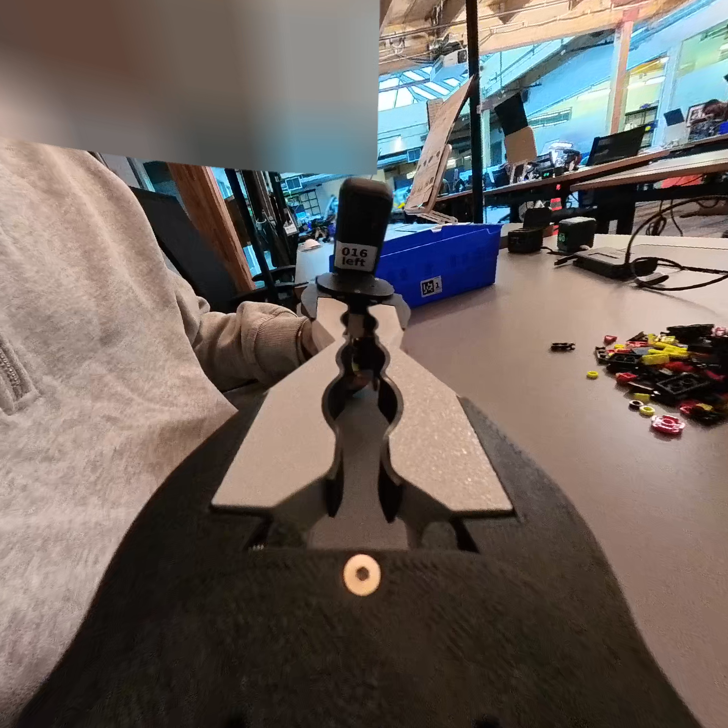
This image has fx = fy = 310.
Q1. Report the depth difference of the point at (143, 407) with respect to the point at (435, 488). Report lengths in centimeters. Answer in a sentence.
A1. In this image, the point at (143, 407) is behind the point at (435, 488) by roughly 15.5cm.

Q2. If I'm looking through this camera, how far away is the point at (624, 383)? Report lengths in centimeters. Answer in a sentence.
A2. In this image, the depth of the point at (624, 383) is roughly 25.7cm.

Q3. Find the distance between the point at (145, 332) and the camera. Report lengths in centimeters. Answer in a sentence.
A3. In this image, the depth of the point at (145, 332) is roughly 26.3cm.

